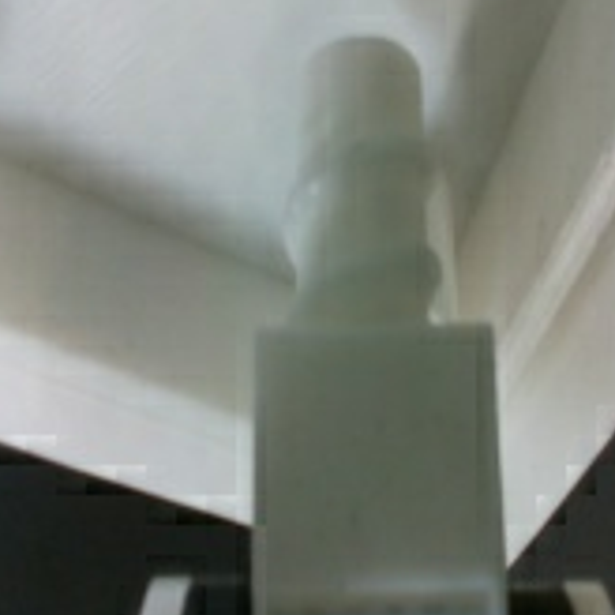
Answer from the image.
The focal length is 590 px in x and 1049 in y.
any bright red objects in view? No, nothing bright red is visible.
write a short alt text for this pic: A blurry close-up of a pale piece with a square block and a rounded, ridged end, in front of white panels that meet at a corner.
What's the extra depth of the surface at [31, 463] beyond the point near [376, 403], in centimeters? Approx. 13.4 cm.
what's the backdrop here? White panels meeting at a corner
